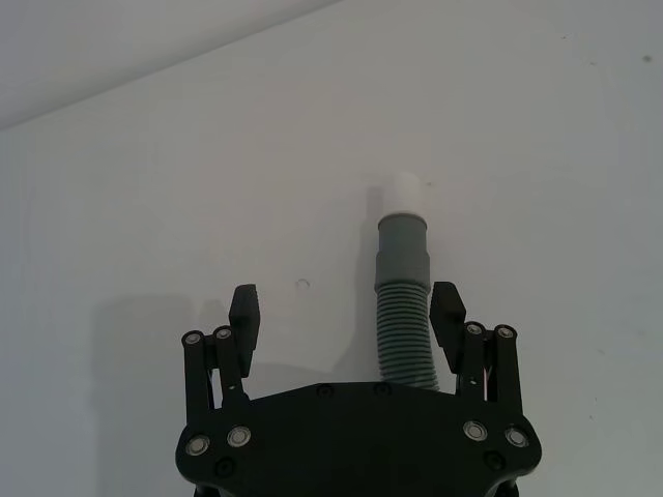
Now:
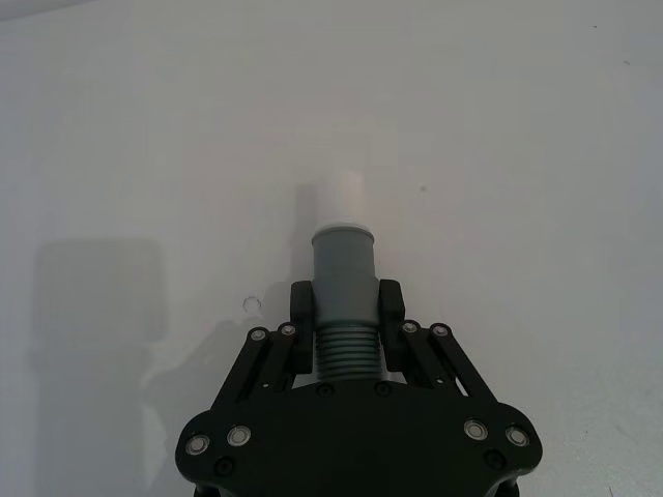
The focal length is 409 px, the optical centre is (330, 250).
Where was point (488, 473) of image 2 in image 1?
on the gripper
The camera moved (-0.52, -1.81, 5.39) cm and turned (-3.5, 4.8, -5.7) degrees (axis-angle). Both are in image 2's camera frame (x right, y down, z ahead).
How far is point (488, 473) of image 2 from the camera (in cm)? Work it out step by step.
Same point in image 1: it moves with the camera, so can't triangulate
Depth: about 9.3 cm
